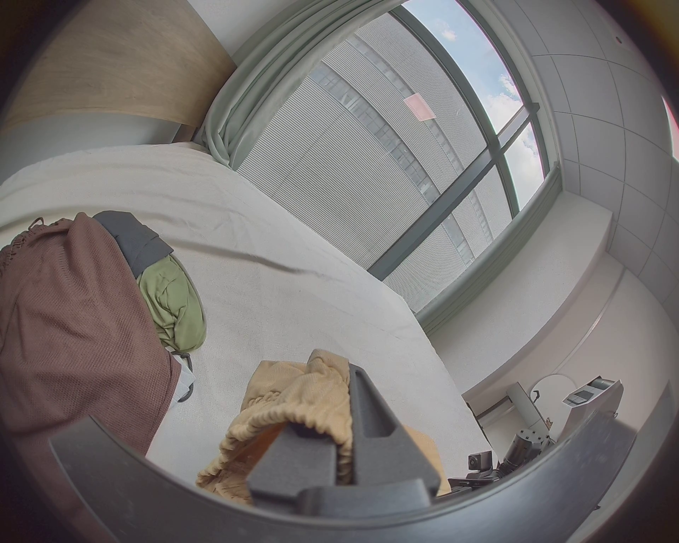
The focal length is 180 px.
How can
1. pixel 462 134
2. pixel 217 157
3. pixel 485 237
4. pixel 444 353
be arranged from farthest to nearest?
pixel 444 353 → pixel 485 237 → pixel 462 134 → pixel 217 157

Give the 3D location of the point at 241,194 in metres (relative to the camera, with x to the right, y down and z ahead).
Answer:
(-0.419, -0.335, 0.699)

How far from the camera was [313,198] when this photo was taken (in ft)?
3.817

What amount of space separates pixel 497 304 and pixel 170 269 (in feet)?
7.705

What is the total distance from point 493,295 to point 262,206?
2249 mm

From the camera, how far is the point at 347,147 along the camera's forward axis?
1027mm

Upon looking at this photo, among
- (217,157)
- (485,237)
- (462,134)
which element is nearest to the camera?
(217,157)

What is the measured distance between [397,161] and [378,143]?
0.614ft

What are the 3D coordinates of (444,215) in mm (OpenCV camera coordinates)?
(841, -447, 1293)

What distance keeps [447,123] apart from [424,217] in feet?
2.560

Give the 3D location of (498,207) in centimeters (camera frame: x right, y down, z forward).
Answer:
(158.3, -63.7, 137.4)

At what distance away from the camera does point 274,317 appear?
1.215 feet

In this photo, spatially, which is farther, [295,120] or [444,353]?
[444,353]

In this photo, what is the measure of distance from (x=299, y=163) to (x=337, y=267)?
27.58 inches

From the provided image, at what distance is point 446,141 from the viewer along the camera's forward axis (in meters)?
1.087

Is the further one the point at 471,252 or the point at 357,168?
the point at 471,252

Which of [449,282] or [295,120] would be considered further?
[449,282]

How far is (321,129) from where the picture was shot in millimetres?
932

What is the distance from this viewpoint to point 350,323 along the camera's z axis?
1.949 ft

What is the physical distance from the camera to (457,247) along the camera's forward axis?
150.3 cm

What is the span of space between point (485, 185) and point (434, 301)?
120.2 centimetres

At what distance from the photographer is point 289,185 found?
1.080 meters

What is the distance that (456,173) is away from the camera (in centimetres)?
124.9
